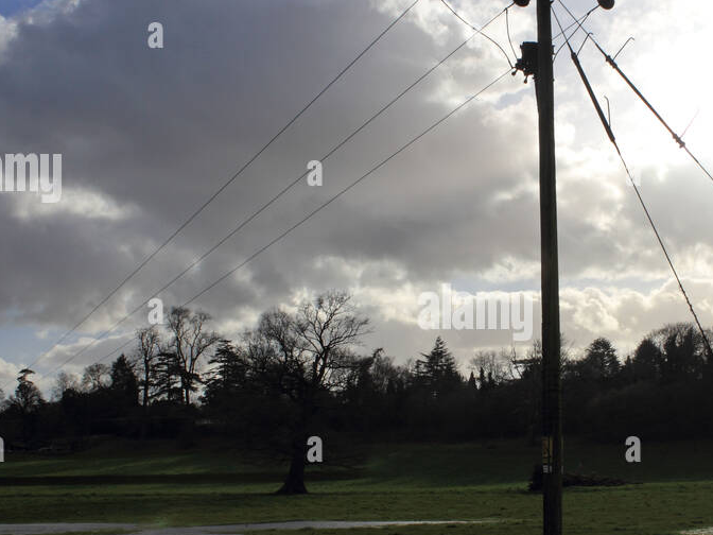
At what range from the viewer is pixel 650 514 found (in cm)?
3183

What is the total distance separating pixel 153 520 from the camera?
36745mm

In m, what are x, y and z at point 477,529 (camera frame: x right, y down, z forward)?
(4.04, 8.76, 28.38)

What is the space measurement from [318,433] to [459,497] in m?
11.7

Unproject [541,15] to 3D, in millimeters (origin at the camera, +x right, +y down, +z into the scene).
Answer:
(2646, -3554, 12588)

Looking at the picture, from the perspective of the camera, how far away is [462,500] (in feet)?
149

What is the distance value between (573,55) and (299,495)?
45.8 metres

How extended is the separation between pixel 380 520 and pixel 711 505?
560 inches

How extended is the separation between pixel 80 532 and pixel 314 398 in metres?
27.6

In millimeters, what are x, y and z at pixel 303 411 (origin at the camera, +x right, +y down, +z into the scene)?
(-3371, 9431, 57436)

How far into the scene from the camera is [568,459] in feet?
247

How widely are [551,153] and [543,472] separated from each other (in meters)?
4.44

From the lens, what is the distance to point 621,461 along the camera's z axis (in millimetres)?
73746

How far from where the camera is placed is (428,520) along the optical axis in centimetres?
3310

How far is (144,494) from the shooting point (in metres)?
57.8

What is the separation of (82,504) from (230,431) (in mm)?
11297

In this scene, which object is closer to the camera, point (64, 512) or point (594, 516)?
point (594, 516)

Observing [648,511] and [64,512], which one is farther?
[64,512]

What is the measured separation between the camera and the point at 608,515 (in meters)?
31.7

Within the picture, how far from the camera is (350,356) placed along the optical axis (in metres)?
59.7
